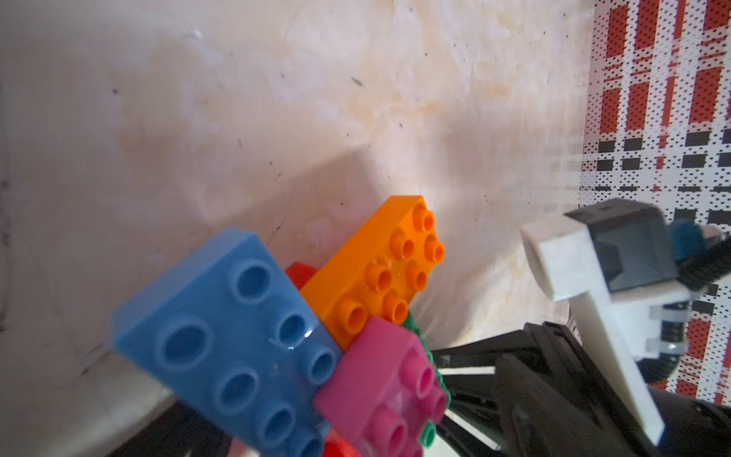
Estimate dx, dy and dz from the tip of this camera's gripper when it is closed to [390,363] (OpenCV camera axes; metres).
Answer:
(0.007, -0.012, -0.018)

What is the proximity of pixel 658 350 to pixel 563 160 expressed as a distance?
335 millimetres

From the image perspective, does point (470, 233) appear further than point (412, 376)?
Yes

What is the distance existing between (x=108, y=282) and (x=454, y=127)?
18.9 centimetres

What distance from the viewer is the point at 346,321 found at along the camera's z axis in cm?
8.0

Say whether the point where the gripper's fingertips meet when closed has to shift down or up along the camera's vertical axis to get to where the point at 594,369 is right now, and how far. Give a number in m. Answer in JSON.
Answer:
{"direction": "down", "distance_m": 0.018}

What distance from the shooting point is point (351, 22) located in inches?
4.56

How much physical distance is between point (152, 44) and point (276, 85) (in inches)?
1.43

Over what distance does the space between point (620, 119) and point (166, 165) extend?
0.634 meters

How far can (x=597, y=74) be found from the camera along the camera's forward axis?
1.483ft

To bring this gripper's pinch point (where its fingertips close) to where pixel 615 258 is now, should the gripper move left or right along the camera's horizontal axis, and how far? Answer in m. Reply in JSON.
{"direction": "right", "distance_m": 0.098}

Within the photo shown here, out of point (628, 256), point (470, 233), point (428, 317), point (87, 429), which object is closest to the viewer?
point (87, 429)

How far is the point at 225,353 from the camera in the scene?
59 millimetres

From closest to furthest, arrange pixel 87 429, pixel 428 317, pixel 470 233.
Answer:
pixel 87 429 < pixel 428 317 < pixel 470 233

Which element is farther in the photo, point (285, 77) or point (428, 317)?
point (428, 317)

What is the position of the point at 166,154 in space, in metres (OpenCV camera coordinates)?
(-0.062, -0.021, 0.078)

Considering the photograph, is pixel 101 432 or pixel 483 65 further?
pixel 483 65

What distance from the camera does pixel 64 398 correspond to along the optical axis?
0.070 meters

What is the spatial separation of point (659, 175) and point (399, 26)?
1.783 ft

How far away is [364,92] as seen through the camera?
12.4 centimetres

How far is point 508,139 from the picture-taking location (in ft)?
0.791

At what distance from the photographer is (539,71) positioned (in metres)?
0.276

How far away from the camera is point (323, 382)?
7.5 cm

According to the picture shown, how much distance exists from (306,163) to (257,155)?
0.78 inches

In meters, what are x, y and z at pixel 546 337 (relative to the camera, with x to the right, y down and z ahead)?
(0.109, 0.064, 0.157)

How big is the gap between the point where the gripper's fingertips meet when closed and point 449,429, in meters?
0.086

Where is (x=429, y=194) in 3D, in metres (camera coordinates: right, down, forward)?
(0.040, -0.019, 0.167)
